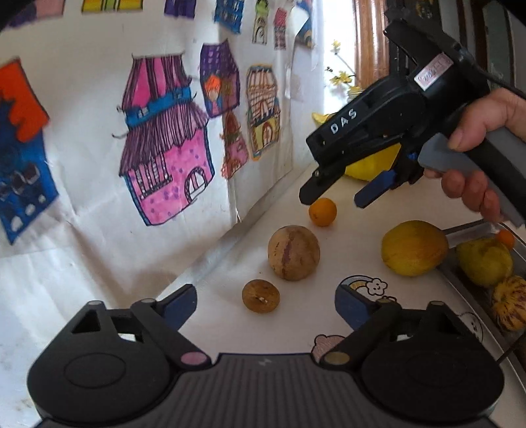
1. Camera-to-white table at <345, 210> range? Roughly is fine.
31 cm.
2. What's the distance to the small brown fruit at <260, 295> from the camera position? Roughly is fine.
18 cm.
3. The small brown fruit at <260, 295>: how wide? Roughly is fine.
3 cm.
